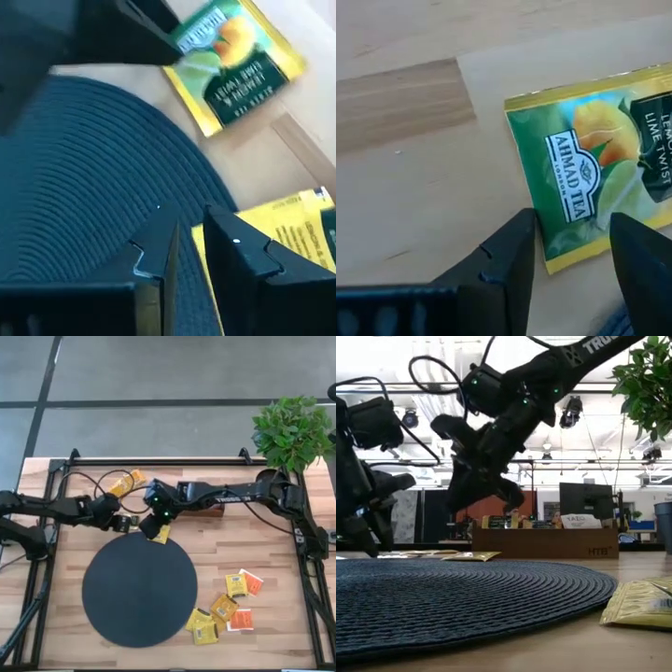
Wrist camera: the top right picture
Tell me the distance from the viewpoint to the point at (x=510, y=127). (in cm)
Answer:
10.9 cm
Please verify whether the lens is less than 7 cm from the yellow-green tea sachet at (x=608, y=178). Reply YES or NO.
Answer:
NO
i need the depth for the point at (x=654, y=124)
(in cm)
Answer:
11.8 cm
What's the camera depth reading for the point at (x=501, y=180) in cm?
Answer:
10.8 cm
How far does the camera sit from the point at (x=395, y=99) in cm?
Answer:
10.2 cm
please estimate depth for the point at (x=495, y=28)
(in cm)
Answer:
10.8 cm
I want to know how far the point at (x=575, y=168) is from the camera. (in cm)
Answer:
11.1 cm
